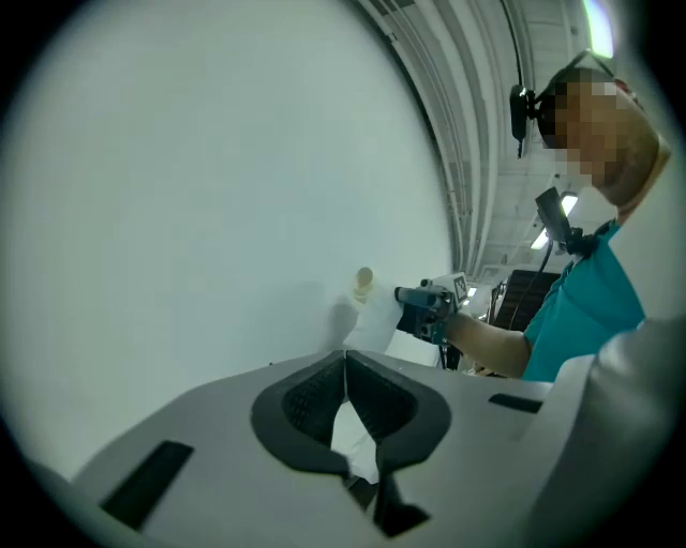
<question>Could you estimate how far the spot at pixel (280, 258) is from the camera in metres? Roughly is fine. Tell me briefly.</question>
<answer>Maybe 0.20 m.</answer>
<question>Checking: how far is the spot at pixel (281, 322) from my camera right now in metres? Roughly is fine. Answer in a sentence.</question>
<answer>It's about 0.21 m away.</answer>
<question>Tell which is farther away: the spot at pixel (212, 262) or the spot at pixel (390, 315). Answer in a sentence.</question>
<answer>The spot at pixel (390, 315), it's more distant.</answer>
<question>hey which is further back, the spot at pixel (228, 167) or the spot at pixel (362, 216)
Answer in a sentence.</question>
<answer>That's the spot at pixel (362, 216).</answer>
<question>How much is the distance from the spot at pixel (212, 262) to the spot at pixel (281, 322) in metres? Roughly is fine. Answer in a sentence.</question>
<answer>It comes to 0.12 m.</answer>
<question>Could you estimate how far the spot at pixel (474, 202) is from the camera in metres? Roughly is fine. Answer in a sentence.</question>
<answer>I'd estimate 1.44 m.</answer>
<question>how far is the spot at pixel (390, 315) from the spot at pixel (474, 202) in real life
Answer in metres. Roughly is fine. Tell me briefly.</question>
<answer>Looks like 1.98 m.</answer>
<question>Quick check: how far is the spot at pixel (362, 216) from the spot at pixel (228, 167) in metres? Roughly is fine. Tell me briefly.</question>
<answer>0.27 m or so.</answer>
